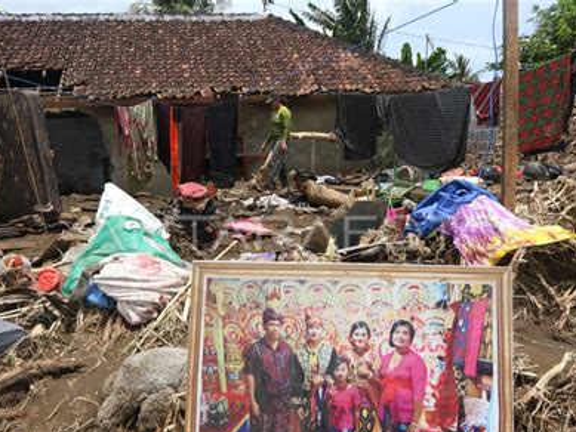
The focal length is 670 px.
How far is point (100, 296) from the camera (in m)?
4.77
